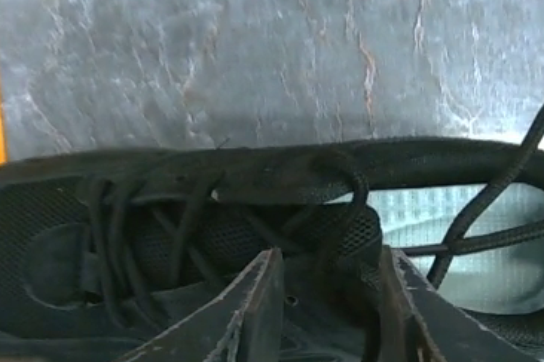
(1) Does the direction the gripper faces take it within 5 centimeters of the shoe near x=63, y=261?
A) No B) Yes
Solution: A
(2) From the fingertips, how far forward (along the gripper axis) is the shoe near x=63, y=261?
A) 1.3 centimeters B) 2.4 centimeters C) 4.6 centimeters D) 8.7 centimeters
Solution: B
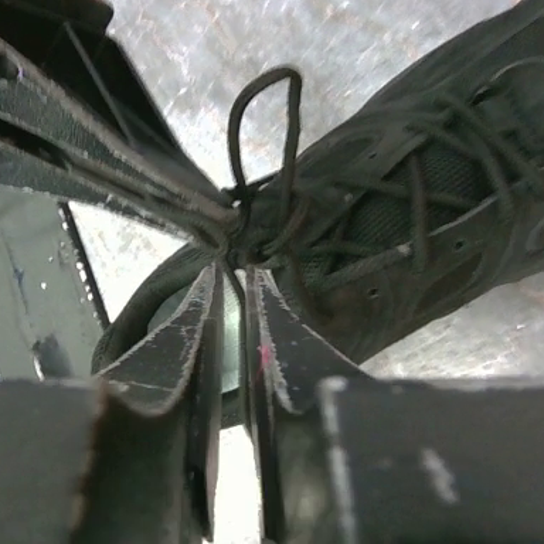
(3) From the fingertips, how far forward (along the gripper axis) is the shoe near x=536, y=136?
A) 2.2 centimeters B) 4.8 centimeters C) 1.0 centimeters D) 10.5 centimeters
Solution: B
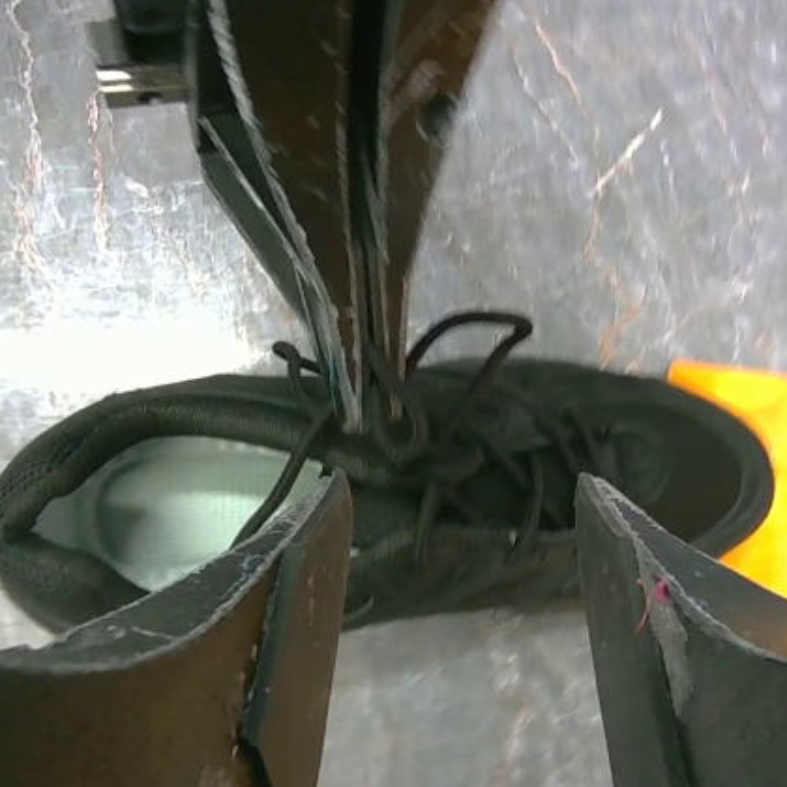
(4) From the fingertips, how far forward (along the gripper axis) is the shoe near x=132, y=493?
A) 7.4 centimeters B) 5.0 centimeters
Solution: B
